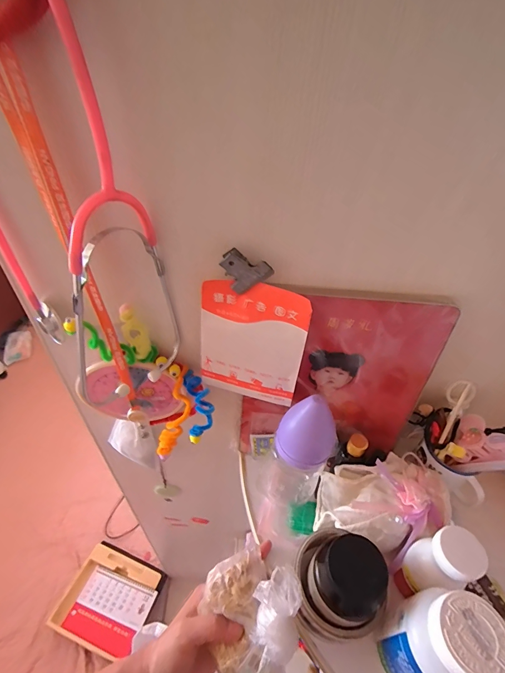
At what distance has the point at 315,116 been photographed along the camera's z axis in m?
0.234

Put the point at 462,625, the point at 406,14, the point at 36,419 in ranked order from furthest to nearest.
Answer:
the point at 36,419
the point at 462,625
the point at 406,14

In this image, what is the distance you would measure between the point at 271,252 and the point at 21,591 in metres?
1.639

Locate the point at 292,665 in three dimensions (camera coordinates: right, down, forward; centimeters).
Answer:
(8.4, 69.5, 71.4)

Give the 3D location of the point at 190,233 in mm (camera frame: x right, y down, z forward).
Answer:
(-54, -90, 296)

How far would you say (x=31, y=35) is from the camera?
0.195 meters

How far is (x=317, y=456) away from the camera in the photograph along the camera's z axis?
33.6cm

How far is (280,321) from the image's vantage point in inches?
12.21

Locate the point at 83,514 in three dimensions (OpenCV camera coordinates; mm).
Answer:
(-713, 753, 1427)

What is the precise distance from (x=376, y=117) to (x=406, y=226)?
0.087 m

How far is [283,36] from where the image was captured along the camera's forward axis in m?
0.207

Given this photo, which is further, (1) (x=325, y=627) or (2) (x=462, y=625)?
(1) (x=325, y=627)

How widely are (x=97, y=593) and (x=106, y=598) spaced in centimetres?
3.8

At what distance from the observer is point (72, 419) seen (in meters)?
1.842

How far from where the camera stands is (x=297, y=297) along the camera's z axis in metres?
0.296

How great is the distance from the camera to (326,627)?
296 mm

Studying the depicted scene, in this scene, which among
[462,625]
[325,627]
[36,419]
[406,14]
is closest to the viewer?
[406,14]

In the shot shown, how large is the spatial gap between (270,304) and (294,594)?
0.242 metres

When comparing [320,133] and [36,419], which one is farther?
[36,419]

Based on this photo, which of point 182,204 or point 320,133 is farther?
point 182,204

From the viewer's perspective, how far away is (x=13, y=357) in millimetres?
2043

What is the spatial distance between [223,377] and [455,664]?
28.4 cm

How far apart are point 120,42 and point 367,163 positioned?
179 millimetres
